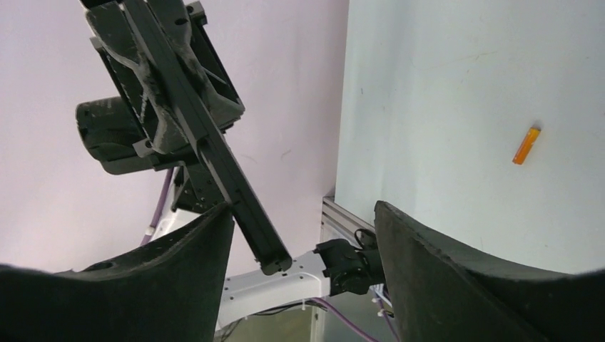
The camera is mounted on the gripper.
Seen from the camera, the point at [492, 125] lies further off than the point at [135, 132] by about 9.9 centimetres.
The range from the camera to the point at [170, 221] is 33.6 centimetres.
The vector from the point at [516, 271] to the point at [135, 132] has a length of 30.5 centimetres.
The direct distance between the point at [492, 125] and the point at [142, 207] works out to 68.7 centimetres.
